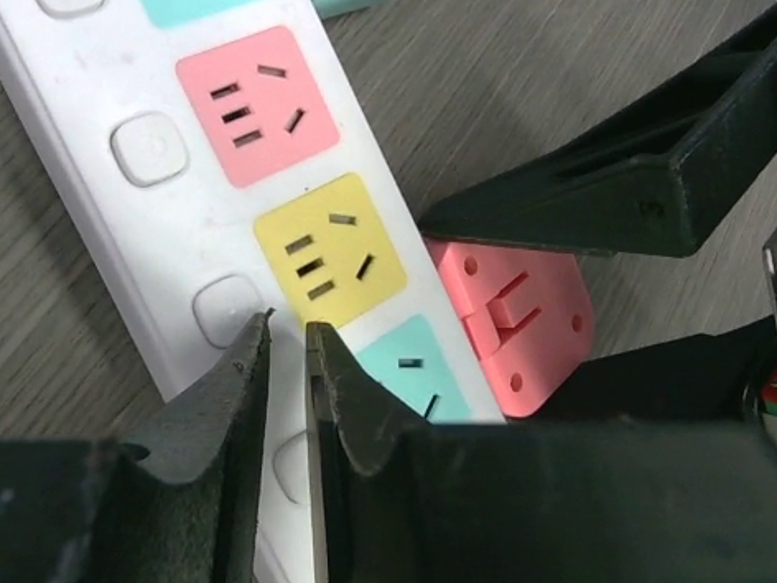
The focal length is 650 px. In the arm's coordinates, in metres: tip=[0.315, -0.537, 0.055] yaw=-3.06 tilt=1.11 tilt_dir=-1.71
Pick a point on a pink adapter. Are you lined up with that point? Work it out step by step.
Pink adapter: pixel (522, 300)
Going straight down, the gripper lands at: (278, 334)
Offset right in the image ≈ 0.084 m
Offset up in the image ≈ 0.013 m
Image right, in the arm's axes = (cos(yaw), sin(yaw)) = (cos(-3.06), sin(-3.06)) = (-0.997, -0.082)
Image up, in the arm's axes = (-sin(yaw), cos(yaw)) = (0.082, -0.997)
Move = offset right * image right + offset up * image up = 0.084 * (-0.997, -0.082) + 0.013 * (0.082, -0.997) = (-0.083, -0.020) m
New position = tip + move = (0.315, -0.537) + (-0.083, -0.020) = (0.232, -0.557) m
Distance to move = sqrt((-0.083)^2 + (-0.020)^2) = 0.085 m
Lined up (within 0.02 m)? 0.085 >= 0.02, so no
